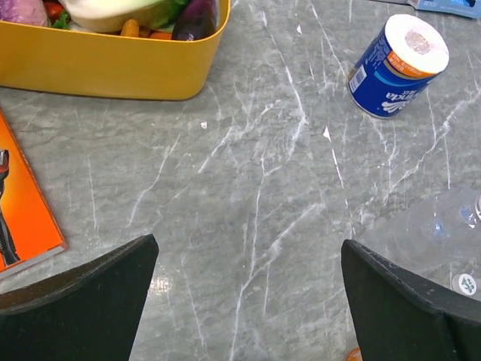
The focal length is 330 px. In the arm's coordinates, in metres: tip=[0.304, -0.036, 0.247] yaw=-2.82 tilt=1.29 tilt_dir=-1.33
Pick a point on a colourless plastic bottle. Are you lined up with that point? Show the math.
Colourless plastic bottle: pixel (452, 226)
Going straight down, the gripper lands at: (197, 302)
Gap right in the picture: about 0.193 m
Gap up in the picture: about 0.052 m
Picture right, in the arm's axes = (cos(yaw), sin(yaw)) = (cos(-2.82), sin(-2.82)) = (-0.949, -0.316)
Picture up, in the arm's axes = (-sin(yaw), cos(yaw)) = (0.316, -0.949)
Move = gap right * picture right + gap up * picture up = 0.193 * (-0.949, -0.316) + 0.052 * (0.316, -0.949) = (-0.167, -0.110) m
Goal = tip + move = (0.304, -0.036) + (-0.167, -0.110) = (0.137, -0.146) m
Length of the move = sqrt((-0.167)^2 + (-0.110)^2) = 0.200 m
Lined up (within 0.02 m)? 0.200 >= 0.02, so no
